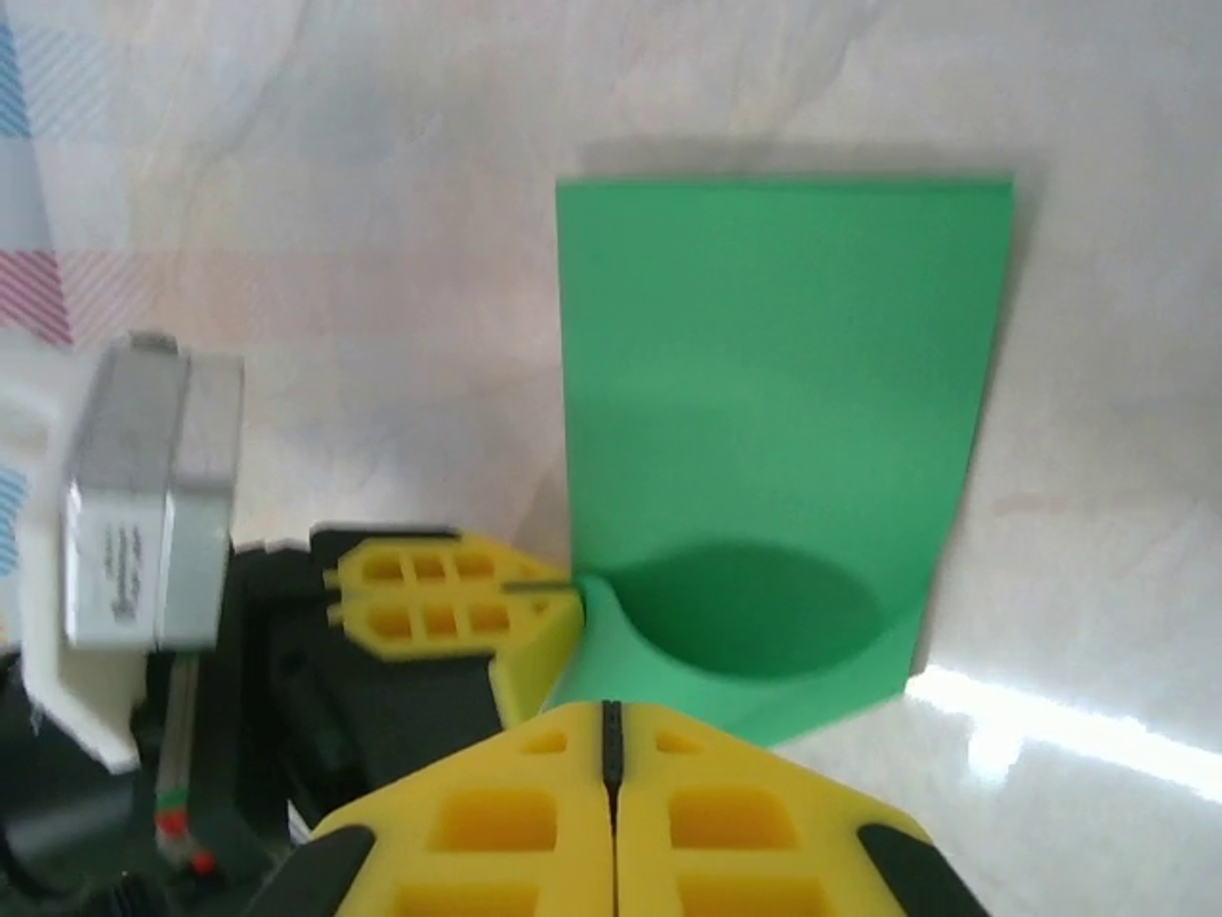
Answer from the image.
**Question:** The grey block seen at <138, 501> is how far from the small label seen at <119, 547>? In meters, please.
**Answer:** Straight line: 0.009 meters.

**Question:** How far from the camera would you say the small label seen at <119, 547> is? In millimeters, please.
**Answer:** Close to 121 millimeters.

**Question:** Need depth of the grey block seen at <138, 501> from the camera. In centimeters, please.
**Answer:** Around 11.8 centimeters.

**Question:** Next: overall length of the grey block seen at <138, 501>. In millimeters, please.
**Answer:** 59 millimeters or so.

